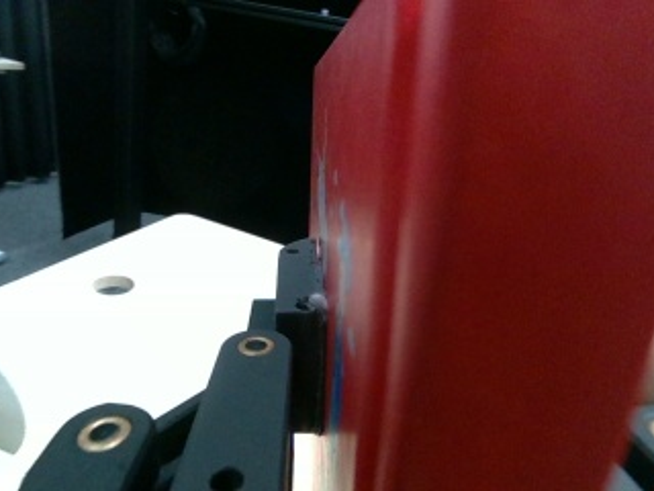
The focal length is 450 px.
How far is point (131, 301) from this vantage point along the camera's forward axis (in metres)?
0.494

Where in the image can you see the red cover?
[524,236]

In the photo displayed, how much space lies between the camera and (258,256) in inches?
26.05

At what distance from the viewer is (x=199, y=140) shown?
1.633 metres

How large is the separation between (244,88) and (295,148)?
0.274 m

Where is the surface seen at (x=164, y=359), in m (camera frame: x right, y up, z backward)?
(-0.158, -0.110, -0.422)

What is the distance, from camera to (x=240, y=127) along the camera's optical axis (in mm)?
1563

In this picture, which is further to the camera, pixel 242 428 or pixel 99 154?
pixel 99 154

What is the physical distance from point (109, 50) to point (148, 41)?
0.149 metres

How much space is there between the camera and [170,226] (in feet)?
2.276

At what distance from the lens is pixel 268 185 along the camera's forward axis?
62.38 inches

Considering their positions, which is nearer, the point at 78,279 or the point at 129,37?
the point at 78,279

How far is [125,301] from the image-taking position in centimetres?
49.2

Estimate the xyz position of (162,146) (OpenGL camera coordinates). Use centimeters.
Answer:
(-64.1, 38.6, -169.1)

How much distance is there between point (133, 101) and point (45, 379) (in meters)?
1.436

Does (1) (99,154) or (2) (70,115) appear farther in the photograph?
(1) (99,154)

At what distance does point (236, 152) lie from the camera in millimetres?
1593

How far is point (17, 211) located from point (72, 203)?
0.837 meters
